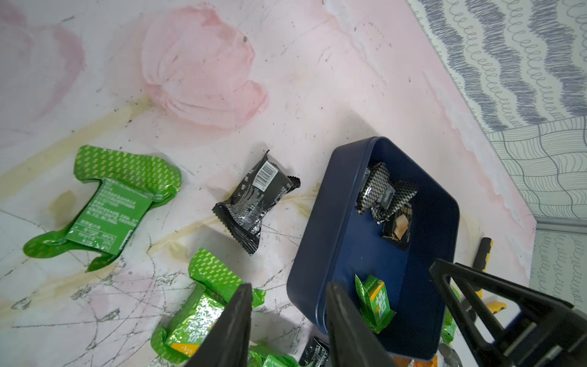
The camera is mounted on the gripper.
Question: How far is it from the fingertips to the black packet near (266, 184)? Measure in inches. Round it.
Answer: The gap is 4 inches.

Question: How far is it from the fingertips to the navy storage box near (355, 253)? Measure in inches. Round it.
Answer: The gap is 8 inches.

Question: How far is it from the fingertips to the green cookie packet near (176, 344)? Measure in inches. Round it.
Answer: The gap is 5 inches.

